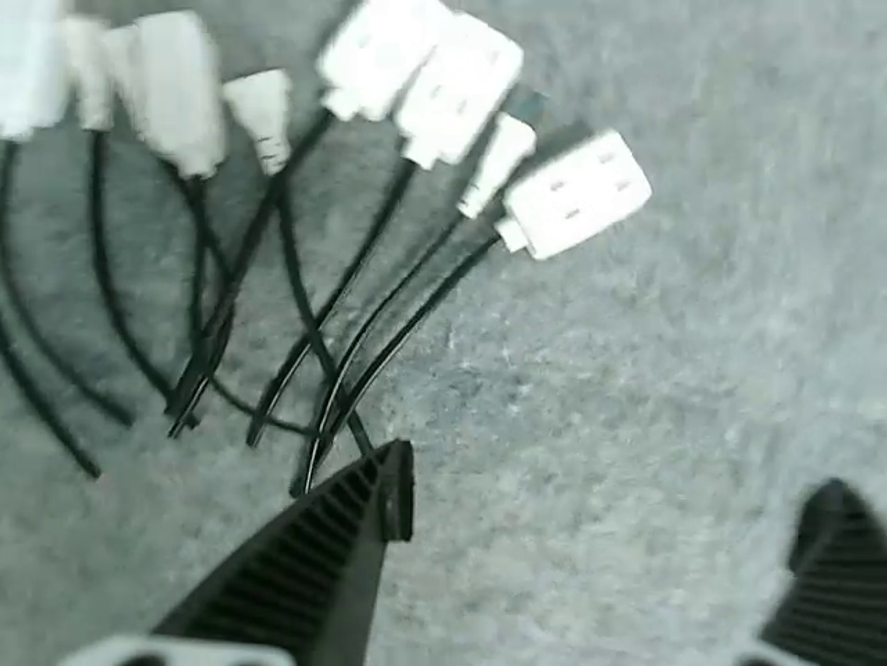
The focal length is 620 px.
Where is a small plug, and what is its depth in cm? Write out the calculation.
Position in the image: (499, 154)
Edge pixels: (480, 212), (521, 122)
Size in the image = √((521 − 480)² + (212 − 122)²) = 99 px
Actual size ≈ 3.6 cm
Distance = focal length × actual size / size in the image = 620 × 3.6 / 99 = 22.5 cm
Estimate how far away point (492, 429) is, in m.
0.244
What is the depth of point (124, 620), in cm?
24.6
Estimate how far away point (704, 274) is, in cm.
24.8
